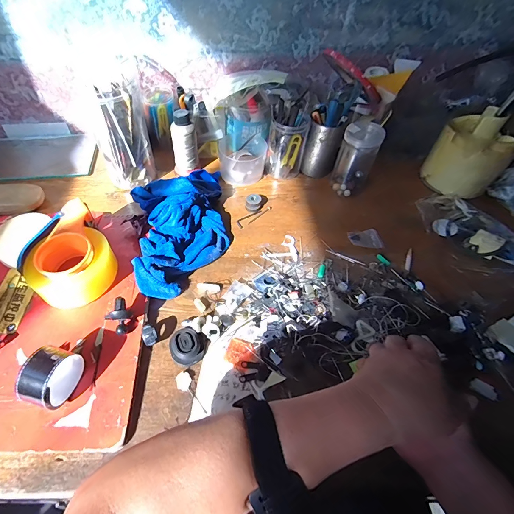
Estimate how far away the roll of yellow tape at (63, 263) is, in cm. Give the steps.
Edges: (29, 287), (111, 246)
Actual span ≈ 13.7 cm
Apparent span = √((111 - 29)² + (287 - 246)²) = 92 px
Focal length ≈ 300 px
Depth = focal length × actual span / apparent span = 300 × 13.7 / 92 = 44.7 cm
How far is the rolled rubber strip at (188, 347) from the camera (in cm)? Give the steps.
Edges: (188, 326), (188, 367)
Actual span ≈ 5.4 cm
Apparent span = 367 - 326 = 41 px
Depth = focal length × actual span / apparent span = 300 × 5.4 / 41 = 39.5 cm
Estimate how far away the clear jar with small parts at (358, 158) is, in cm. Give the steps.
Edges: (370, 120), (338, 195)
Actual span ≈ 15.2 cm
Apparent span = √((370 - 338)² + (195 - 120)²) = 82 px
Depth = focal length × actual span / apparent span = 300 × 15.2 / 82 = 55.6 cm
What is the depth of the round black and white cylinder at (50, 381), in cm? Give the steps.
Edges: (21, 367), (77, 385)
Actual span ≈ 7.0 cm
Apparent span = √((77 - 21)² + (385 - 367)²) = 59 px
Depth = focal length × actual span / apparent span = 300 × 7.0 / 59 = 35.6 cm
